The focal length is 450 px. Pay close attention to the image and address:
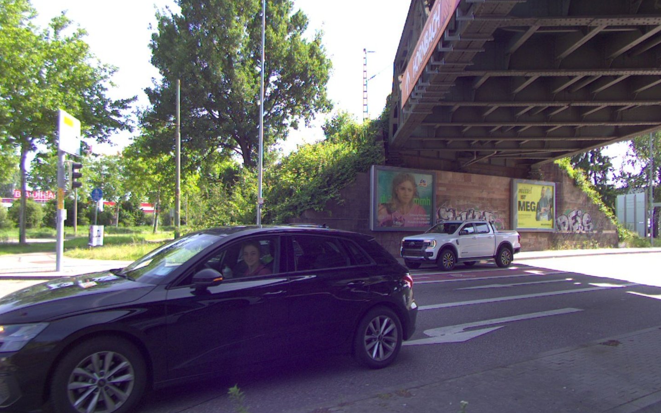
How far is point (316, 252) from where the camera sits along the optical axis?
457cm

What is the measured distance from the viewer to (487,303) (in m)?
8.38

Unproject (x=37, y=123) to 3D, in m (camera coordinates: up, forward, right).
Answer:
(3.65, 20.02, -13.33)

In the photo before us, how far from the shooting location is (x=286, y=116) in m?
33.8

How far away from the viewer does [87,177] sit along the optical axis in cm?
6702

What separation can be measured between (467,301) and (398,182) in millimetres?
13179

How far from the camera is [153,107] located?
27.4 m

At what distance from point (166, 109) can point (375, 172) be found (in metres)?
15.2

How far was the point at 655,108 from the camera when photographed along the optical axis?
1698 cm

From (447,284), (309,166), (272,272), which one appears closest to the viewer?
(272,272)

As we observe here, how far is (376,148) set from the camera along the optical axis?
69.2ft

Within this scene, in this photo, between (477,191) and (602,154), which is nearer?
(477,191)

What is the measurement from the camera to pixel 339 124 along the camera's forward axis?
2559cm

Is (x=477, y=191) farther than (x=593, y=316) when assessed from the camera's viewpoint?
Yes

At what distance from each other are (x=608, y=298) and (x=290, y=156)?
15.5 m

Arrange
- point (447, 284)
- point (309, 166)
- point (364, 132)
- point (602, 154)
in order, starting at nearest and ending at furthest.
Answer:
point (447, 284)
point (309, 166)
point (364, 132)
point (602, 154)

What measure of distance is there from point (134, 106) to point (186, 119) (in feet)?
14.9

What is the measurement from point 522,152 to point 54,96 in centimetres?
2396

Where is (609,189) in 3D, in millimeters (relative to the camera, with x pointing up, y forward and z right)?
(1625, 48464, 28521)

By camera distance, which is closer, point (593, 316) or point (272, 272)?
point (272, 272)

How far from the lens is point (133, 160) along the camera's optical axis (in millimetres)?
38181

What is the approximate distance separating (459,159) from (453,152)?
41.8 inches

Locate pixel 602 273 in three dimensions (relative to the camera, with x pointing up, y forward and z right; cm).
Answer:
(-191, 1387, 799)
